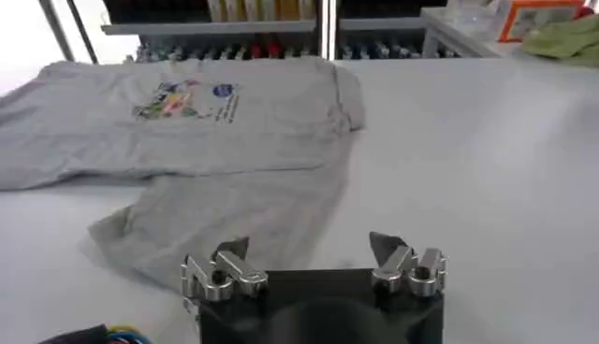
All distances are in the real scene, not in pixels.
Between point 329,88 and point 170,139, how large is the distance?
26.3 centimetres

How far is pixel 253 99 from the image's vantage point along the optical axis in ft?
1.566

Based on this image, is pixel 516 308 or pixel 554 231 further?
pixel 554 231

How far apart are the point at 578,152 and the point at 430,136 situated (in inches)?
6.45

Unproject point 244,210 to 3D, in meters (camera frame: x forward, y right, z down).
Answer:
(0.285, -0.054, 0.030)

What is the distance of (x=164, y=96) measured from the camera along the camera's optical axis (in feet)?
1.621

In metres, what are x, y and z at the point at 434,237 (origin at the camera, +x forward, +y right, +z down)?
(0.254, 0.108, 0.049)

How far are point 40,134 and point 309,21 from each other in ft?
3.561

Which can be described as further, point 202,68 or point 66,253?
point 202,68

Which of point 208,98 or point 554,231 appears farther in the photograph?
point 208,98

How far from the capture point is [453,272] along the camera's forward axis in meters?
0.228

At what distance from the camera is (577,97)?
475 mm

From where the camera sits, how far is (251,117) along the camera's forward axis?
0.431 meters

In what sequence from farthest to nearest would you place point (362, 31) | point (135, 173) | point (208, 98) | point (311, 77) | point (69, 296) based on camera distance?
point (362, 31)
point (311, 77)
point (208, 98)
point (135, 173)
point (69, 296)

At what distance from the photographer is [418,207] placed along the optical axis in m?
0.283

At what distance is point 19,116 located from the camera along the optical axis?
1.472ft

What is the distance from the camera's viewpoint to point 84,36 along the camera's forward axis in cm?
122.0

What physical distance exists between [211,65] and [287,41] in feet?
3.130

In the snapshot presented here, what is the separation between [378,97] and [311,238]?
30.2 cm

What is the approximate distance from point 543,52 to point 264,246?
27.58 inches

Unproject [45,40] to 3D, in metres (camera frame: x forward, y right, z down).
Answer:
(1.942, -1.630, -0.868)

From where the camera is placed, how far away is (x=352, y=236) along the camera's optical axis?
0.847ft

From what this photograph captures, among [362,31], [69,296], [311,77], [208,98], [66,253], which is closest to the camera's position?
[69,296]
